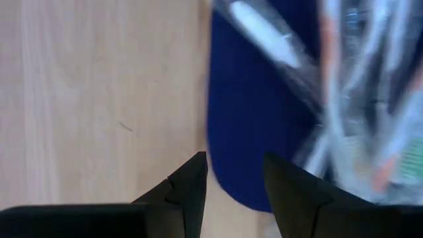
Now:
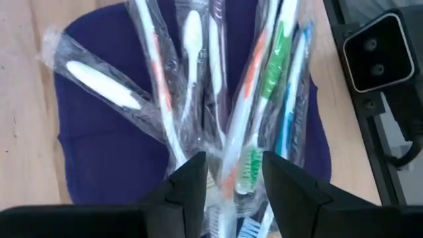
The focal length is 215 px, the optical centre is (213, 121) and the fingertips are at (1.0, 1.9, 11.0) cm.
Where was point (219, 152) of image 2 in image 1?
[381, 134]
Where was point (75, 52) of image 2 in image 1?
out of view
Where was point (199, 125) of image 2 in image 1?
[362, 103]
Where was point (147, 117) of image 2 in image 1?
[303, 79]
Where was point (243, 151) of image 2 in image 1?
[409, 140]
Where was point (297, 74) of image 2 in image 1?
out of view
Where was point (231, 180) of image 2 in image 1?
[387, 169]
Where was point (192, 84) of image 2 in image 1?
[366, 56]
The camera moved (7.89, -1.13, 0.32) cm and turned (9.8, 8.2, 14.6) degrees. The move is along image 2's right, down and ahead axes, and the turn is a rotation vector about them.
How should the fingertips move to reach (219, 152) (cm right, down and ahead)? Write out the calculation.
Same point in image 1: (381, 134)
Lens distortion: small
Without the rotation = (381, 134) rotated by (-9.8, -8.2, -14.6) degrees = (340, 132)
Shift in x = 340 - 219 = 121 px
Pixels from centre = 340 - 213 = 127 px
Depth = (focal length × move right - pixels from centre × move ahead) / shift = (215 × 7.89 - 127 × 0.32) / 121 = (1696.35 - 40.64) / 121 = 1655.71 / 121 = 13.7 cm
Right of the camera = (x - centre x) × depth / focal length = (219 - 213) × 13.7 / 215 = 0.4 cm
Down from the camera = (y - centre y) × depth / focal length = (152 - 121) × 13.7 / 215 = 2.0 cm
Offset = (right, down, depth) - fingertips = (0.4, 2.0, 13.7) - (1.0, 1.9, 11.0) = (-0.6, 0.1, 2.7) cm
Between the fingers? no
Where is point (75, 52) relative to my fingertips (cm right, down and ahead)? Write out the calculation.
Same point in image 1: out of view, so can't triangulate
Estimated depth ≈ 15.7 cm
Right of the camera = (x - centre x) × depth / focal length = (75 - 213) × 15.7 / 215 = -10.1 cm
Down from the camera = (y - centre y) × depth / focal length = (52 - 121) × 15.7 / 215 = -5.0 cm
Offset = (right, down, depth) - fingertips = (-10.1, -5.0, 15.7) - (1.0, 1.9, 11.0) = (-11.1, -6.9, 4.7) cm
Between the fingers? no
